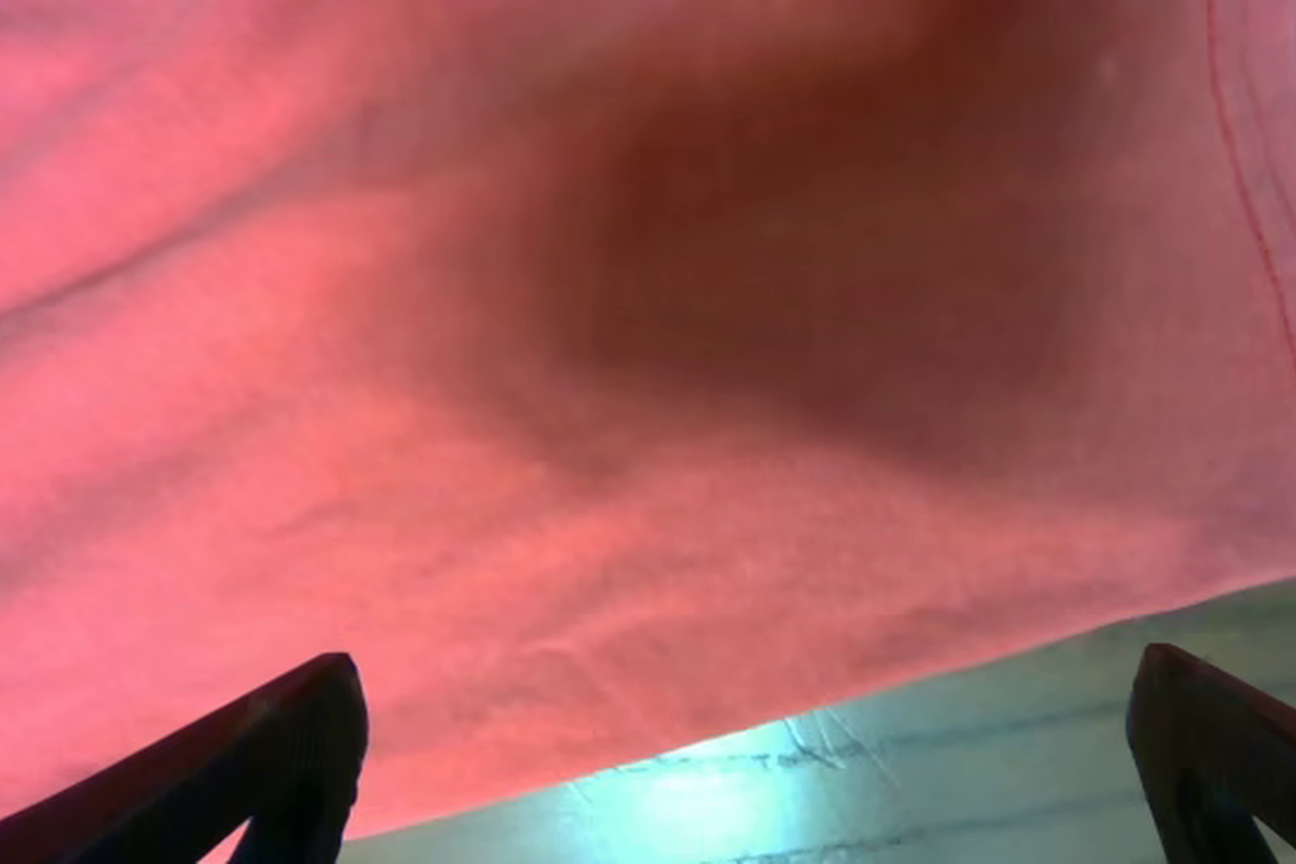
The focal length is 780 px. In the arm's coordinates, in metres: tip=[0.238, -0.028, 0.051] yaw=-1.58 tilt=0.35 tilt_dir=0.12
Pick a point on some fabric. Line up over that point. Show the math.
Fabric: pixel (663, 363)
Where the gripper would land: (755, 572)
Offset right in the picture ≈ -0.018 m
Offset up in the picture ≈ 0.043 m
Picture right, in the arm's axes = (cos(yaw), sin(yaw)) = (cos(-1.58), sin(-1.58)) = (-0.009, -1.000)
Picture up, in the arm's axes = (-sin(yaw), cos(yaw)) = (1.000, -0.009)
Move = offset right × picture right + offset up × picture up = -0.018 × (-0.009, -1.000) + 0.043 × (1.000, -0.009) = (0.043, 0.018) m
Goal = tip + move = (0.238, -0.028) + (0.043, 0.018) = (0.281, -0.010) m
Length of the move = √(0.043² + 0.018²) = 0.047 m
Already lined up (within 0.02 m)? 0.047 ≥ 0.02, so no
